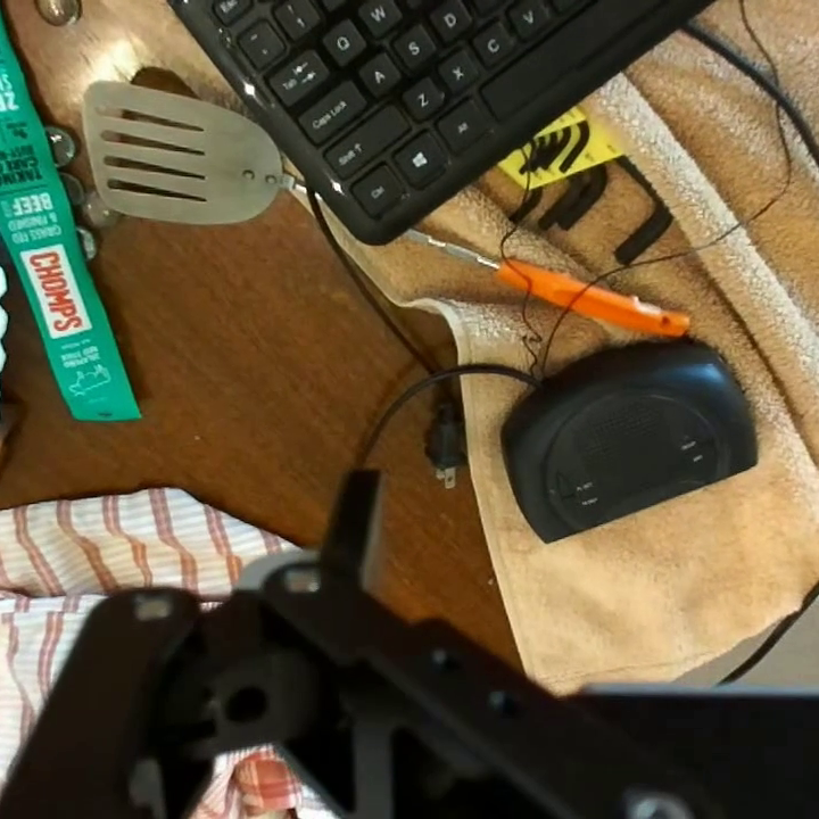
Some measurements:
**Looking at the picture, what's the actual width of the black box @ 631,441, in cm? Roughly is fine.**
9 centimeters, roughly.

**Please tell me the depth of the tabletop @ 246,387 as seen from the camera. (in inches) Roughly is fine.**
I'd estimate 18 inches.

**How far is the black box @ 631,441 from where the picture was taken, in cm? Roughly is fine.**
45 centimeters, roughly.

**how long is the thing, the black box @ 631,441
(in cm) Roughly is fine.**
Approximately 13 centimeters.

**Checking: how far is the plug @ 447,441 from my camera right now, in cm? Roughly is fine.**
I'd say 47 centimeters.

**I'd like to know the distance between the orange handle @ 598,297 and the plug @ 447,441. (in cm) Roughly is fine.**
Just about 12 centimeters.

